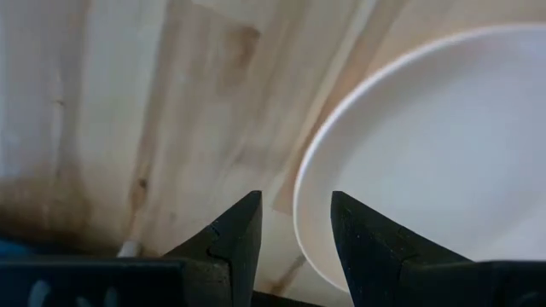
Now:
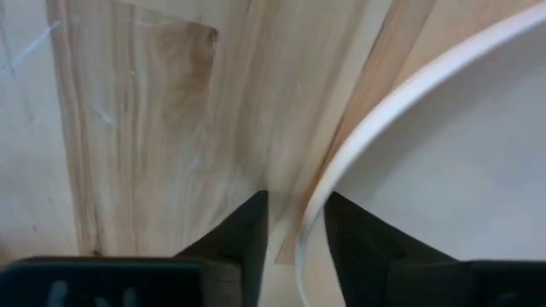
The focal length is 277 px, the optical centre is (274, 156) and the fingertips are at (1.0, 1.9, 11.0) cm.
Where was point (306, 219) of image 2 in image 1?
[302, 167]
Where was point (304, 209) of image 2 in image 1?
[300, 161]
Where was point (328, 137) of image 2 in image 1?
[317, 113]
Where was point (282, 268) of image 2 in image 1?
[280, 215]
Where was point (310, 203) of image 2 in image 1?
[305, 156]
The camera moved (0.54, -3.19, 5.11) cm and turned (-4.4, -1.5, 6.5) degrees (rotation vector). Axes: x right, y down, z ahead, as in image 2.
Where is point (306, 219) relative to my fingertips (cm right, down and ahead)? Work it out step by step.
In image 1: (302, 167)
Lens distortion: small
Without the rotation = (302, 167) rotated by (4.4, 1.5, -6.5) degrees = (309, 142)
Shift in y = 142 − 219 = -77 px
Pixels from centre = 142 − 156 = -14 px
Depth = (focal length × move down − pixels from centre × move ahead) / shift = (277 × (-3.19) − (-14) × 5.11) / (-77) = (-883.63 − (-71.54)) / (-77) = -812.09 / (-77) = 10.5 cm
Right of the camera = (x − centre x) × depth / focal length = (306 − 274) × 10.5 / 277 = 1.2 cm
Down from the camera = (y − centre y) × depth / focal length = (219 − 156) × 10.5 / 277 = 2.4 cm
From the fingertips = (right, down, depth) − fingertips = (1.2, 2.4, 10.5) − (1.0, 1.9, 11.0) = (0.2, 0.5, -0.5) cm
Between the fingers? yes
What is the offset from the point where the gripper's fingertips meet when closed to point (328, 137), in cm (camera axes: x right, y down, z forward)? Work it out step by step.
In image 1: (317, 113)
Lens distortion: small
Without the rotation = (317, 113) rotated by (4.4, 1.5, -6.5) degrees = (319, 86)
Shift in y = 86 − 137 = -51 px
Pixels from centre = 86 − 156 = -70 px
Depth = (focal length × move down − pixels from centre × move ahead) / shift = (277 × (-3.19) − (-70) × 5.11) / (-51) = (-883.63 − (-357.7)) / (-51) = -525.93 / (-51) = 10.3 cm
Right of the camera = (x − centre x) × depth / focal length = (328 − 274) × 10.3 / 277 = 2.0 cm
Down from the camera = (y − centre y) × depth / focal length = (137 − 156) × 10.3 / 277 = -0.7 cm
From the fingertips = (right, down, depth) − fingertips = (2.0, -0.7, 10.3) − (1.0, 1.9, 11.0) = (1.0, -2.6, -0.7) cm
Between the fingers? no
